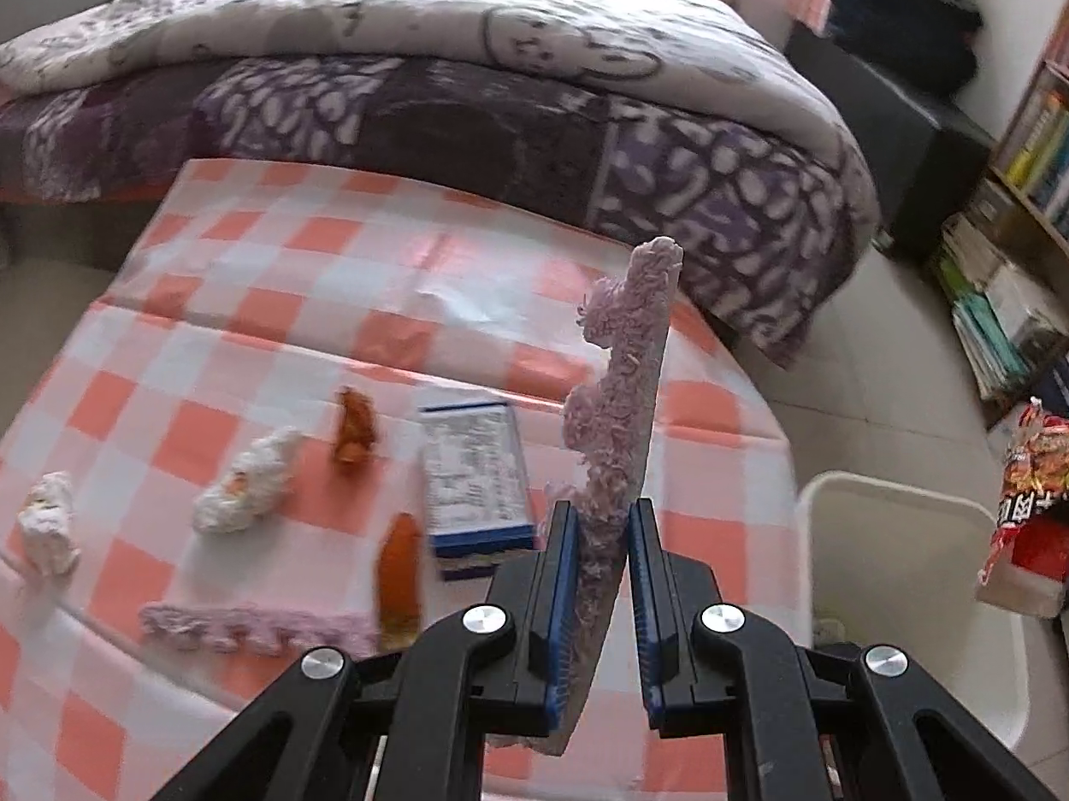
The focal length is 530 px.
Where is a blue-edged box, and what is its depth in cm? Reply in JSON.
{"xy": [478, 520], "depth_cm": 27.1}
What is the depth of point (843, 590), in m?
0.467
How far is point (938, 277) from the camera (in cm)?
107.6
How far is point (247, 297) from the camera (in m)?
0.345
